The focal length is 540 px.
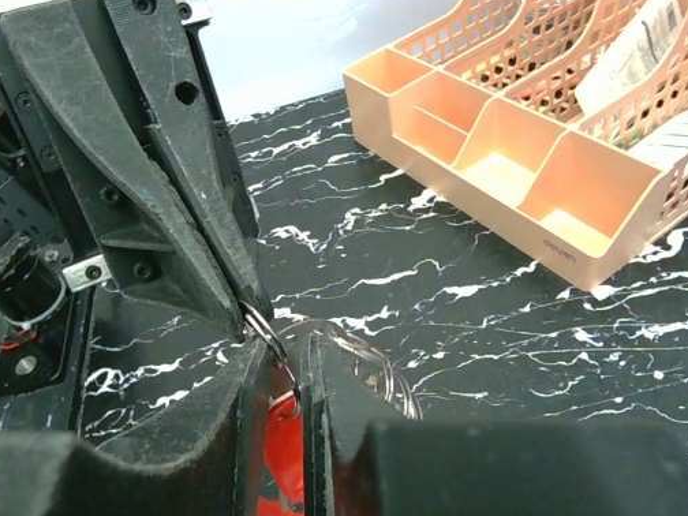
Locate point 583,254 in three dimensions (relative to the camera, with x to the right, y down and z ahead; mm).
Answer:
(184, -2, 422)

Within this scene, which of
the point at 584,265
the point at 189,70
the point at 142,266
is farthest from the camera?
the point at 584,265

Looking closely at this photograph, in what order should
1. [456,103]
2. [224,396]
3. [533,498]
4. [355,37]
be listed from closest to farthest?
1. [533,498]
2. [224,396]
3. [456,103]
4. [355,37]

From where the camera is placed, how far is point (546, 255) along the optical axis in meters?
0.460

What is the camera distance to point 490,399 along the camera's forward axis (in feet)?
1.289

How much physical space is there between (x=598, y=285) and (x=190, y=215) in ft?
1.265

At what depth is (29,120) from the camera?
17.5 centimetres

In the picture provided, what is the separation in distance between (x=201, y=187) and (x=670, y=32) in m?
0.589

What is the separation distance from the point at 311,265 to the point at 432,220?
0.125 metres

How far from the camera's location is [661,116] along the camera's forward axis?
533 mm

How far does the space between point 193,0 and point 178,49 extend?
0.032 meters

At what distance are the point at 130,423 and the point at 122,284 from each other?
0.282 metres

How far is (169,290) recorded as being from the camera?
18.7cm

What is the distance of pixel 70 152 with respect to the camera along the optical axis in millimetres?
176

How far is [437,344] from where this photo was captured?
1.419 ft

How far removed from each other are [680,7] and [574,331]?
1.267ft

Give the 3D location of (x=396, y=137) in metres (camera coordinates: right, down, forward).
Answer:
(0.053, -0.124, 0.562)

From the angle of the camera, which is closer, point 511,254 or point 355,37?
point 511,254

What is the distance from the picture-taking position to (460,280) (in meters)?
0.474

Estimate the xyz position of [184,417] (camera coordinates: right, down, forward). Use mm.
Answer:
(-26, 26, 84)

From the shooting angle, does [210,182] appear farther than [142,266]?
No

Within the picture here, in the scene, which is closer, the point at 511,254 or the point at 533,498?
the point at 533,498

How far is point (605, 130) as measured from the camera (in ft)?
1.585
